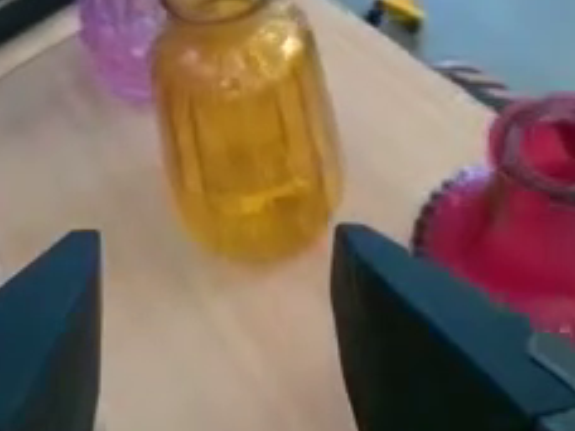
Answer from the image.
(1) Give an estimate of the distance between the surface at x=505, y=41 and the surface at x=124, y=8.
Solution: 60.0 inches
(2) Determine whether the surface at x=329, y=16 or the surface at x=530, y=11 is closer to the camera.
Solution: The surface at x=329, y=16
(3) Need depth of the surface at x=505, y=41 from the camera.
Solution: 69.1 inches
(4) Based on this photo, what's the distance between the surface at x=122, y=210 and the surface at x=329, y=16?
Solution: 5.5 inches
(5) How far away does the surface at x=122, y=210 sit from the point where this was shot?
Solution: 13.2 inches
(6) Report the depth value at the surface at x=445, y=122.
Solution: 13.7 inches
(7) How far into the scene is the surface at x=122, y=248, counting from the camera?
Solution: 12.7 inches
